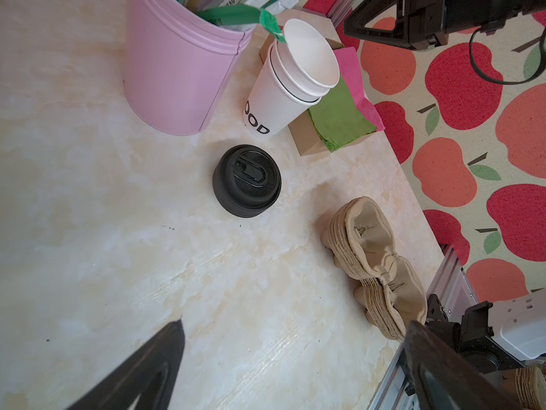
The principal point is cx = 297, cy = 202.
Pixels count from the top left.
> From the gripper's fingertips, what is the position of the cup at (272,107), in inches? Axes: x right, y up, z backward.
(-1.1, 6.7, -8.8)
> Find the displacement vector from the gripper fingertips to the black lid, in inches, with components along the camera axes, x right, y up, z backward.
(-2.3, 3.2, -7.8)
